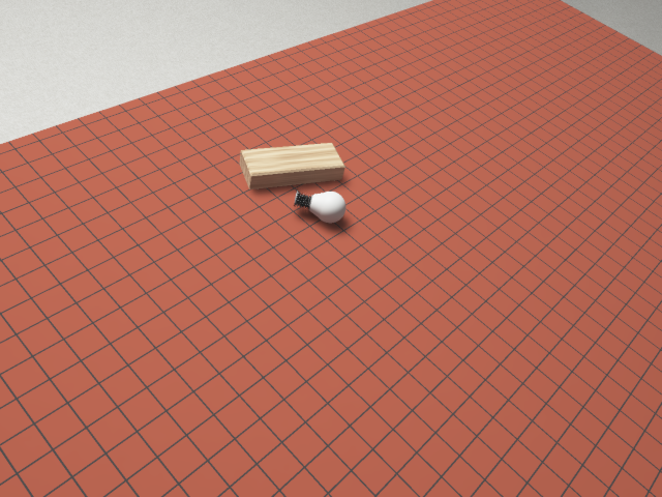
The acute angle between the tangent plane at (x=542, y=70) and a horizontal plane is 0 deg.
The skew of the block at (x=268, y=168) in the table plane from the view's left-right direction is 21 deg.
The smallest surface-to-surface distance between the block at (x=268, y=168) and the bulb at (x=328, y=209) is 1.9 cm.
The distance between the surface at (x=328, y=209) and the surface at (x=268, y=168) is 5.8 cm.
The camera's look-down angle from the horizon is 47 deg.
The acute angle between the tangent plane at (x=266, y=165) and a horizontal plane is 0 deg.
